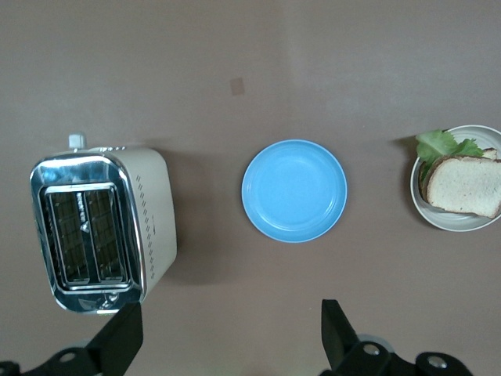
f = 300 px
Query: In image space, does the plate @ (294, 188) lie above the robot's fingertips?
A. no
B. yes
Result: B
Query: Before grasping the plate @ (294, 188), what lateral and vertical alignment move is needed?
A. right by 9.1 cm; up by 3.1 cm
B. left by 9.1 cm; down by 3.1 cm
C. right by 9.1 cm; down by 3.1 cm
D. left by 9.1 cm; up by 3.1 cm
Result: A
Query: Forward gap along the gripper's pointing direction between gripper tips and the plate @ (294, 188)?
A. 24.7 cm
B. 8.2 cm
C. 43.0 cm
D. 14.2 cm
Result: C
